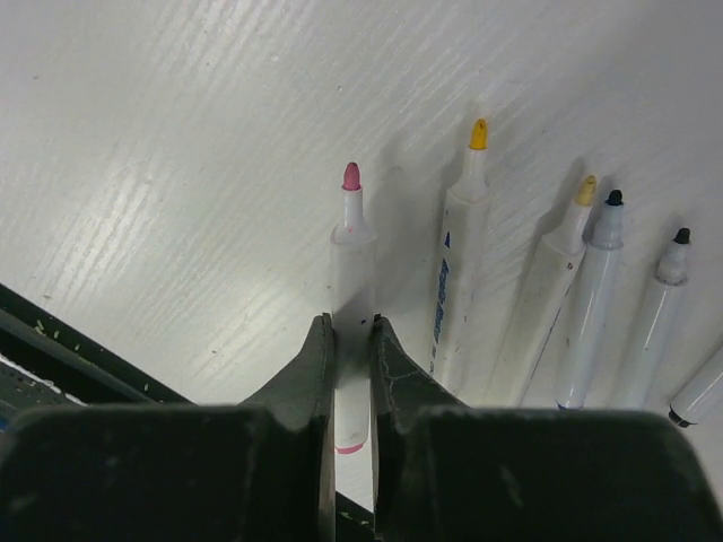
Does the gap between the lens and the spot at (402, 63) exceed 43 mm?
yes
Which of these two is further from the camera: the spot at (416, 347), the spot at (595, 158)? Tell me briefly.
The farther one is the spot at (416, 347).
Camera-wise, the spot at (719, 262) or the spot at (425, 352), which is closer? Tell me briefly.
The nearer one is the spot at (719, 262).
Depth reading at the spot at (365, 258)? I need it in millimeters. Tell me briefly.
Close to 118 mm.
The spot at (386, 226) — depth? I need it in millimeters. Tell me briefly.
The spot at (386, 226) sits about 135 mm away.
